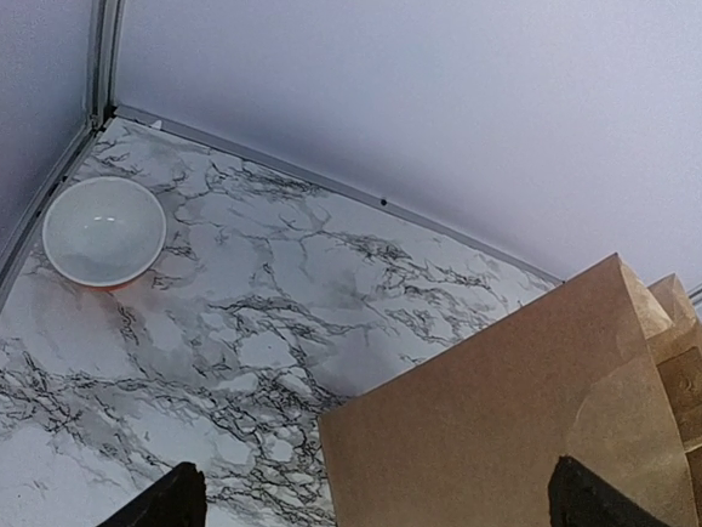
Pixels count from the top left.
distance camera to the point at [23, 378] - 27.0 centimetres
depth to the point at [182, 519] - 8.0 centimetres
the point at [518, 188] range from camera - 56.6 centimetres
